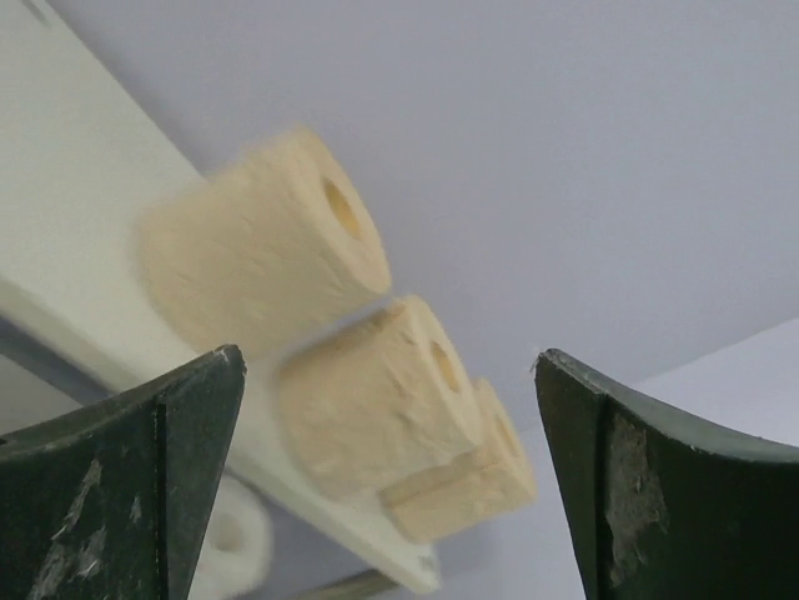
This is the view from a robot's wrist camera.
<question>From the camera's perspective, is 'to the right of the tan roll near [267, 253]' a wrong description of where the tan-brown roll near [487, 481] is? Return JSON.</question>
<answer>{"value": "no"}</answer>
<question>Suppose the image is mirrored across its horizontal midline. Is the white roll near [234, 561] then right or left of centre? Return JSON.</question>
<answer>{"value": "left"}</answer>
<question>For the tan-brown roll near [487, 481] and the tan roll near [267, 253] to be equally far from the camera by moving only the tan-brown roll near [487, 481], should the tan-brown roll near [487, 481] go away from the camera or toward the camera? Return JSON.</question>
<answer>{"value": "toward the camera"}</answer>
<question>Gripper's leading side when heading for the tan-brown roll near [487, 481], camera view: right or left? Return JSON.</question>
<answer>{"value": "right"}</answer>
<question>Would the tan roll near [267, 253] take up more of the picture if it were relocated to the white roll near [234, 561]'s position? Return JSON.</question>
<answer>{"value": "no"}</answer>
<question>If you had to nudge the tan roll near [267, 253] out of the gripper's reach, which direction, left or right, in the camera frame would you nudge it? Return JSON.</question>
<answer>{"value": "left"}</answer>
